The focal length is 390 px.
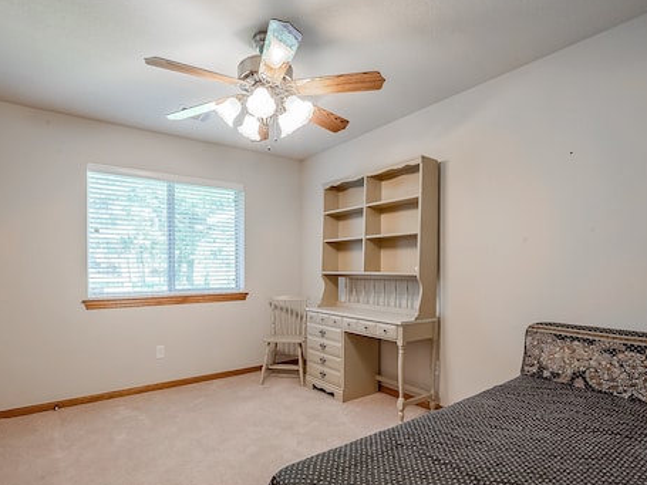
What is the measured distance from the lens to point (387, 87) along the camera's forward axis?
9.62 ft

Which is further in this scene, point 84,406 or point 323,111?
point 84,406

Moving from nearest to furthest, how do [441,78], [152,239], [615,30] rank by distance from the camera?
1. [615,30]
2. [441,78]
3. [152,239]

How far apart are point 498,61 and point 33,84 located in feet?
10.5

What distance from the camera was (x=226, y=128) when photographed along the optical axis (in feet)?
11.7

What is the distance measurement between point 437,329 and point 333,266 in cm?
128

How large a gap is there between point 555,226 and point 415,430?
1.70m

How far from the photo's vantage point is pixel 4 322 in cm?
282

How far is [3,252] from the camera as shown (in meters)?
2.83

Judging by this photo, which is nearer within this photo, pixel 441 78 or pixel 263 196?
pixel 441 78

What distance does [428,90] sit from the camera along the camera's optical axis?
303cm

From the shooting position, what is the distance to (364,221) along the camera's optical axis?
3592 millimetres

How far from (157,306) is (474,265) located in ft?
9.14

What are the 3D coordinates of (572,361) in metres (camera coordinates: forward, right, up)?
(2.28, 1.33, -0.65)

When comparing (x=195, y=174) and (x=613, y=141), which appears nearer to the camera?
(x=613, y=141)

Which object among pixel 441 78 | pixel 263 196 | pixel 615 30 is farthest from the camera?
pixel 263 196

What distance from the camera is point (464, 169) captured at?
10.2ft

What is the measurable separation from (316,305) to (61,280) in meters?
2.55

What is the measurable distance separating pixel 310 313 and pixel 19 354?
2499 mm

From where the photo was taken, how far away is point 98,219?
3303mm

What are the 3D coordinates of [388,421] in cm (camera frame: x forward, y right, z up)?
(303, 48, -135)

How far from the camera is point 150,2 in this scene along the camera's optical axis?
1815 millimetres

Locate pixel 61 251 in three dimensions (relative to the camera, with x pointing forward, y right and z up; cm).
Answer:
(310, -224, -7)
